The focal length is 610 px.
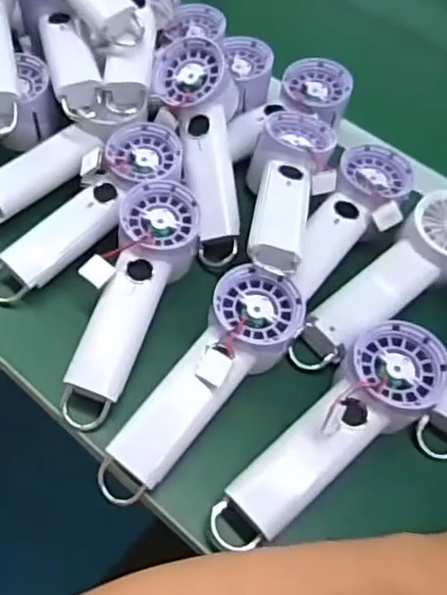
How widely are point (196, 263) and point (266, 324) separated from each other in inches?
4.01

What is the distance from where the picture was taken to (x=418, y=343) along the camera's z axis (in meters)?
0.452

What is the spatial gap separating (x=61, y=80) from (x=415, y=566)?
0.435 meters

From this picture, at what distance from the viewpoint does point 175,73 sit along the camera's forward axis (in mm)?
538

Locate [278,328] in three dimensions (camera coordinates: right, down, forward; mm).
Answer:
(36, 22, 443)

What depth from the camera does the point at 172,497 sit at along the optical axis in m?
0.412

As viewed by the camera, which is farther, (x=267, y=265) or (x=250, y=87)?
(x=250, y=87)

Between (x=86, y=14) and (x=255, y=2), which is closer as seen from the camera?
(x=86, y=14)

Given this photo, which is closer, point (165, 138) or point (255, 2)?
point (165, 138)

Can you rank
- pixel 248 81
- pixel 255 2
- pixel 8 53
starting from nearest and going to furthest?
pixel 8 53
pixel 248 81
pixel 255 2

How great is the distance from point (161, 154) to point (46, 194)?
10.3cm

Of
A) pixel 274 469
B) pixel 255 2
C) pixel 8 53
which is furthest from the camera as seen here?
pixel 255 2

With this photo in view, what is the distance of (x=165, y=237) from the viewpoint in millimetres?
471

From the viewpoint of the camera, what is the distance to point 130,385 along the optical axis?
1.468 feet

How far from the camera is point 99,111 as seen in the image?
20.42 inches

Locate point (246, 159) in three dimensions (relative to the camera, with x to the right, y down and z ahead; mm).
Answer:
(19, -128, 578)

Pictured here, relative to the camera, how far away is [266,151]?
21.79 inches

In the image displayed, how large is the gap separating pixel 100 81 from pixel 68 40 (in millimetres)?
67

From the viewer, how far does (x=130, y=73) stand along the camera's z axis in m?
0.520

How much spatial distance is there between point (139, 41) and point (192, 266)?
0.664 feet

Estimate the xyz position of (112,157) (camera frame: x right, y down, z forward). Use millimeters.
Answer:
(-94, -118, 507)

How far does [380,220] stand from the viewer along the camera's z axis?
0.535m

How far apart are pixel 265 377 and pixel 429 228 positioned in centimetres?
18.1
